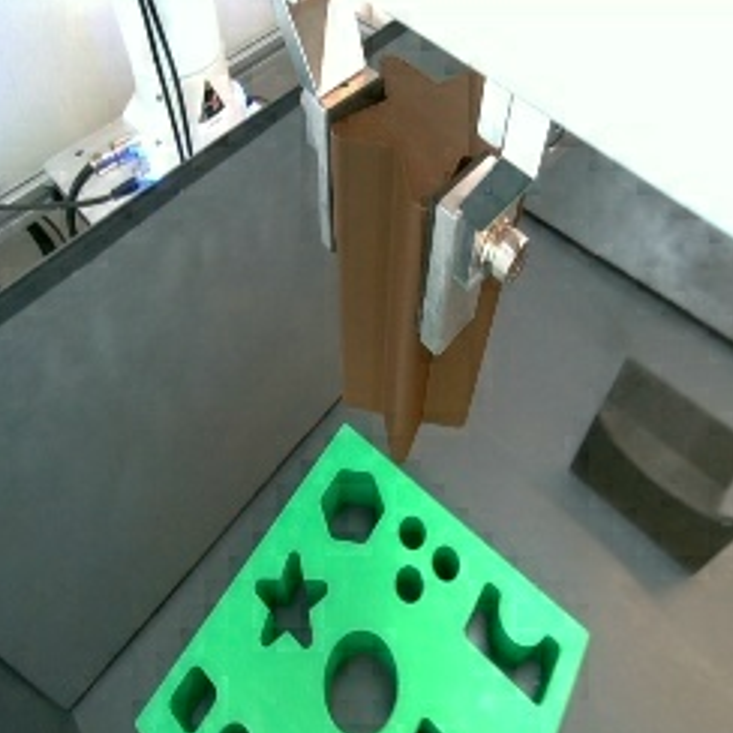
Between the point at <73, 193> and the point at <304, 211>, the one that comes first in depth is the point at <304, 211>.
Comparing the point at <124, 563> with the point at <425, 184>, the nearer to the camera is the point at <425, 184>.
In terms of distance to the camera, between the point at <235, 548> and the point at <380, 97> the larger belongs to the point at <235, 548>.
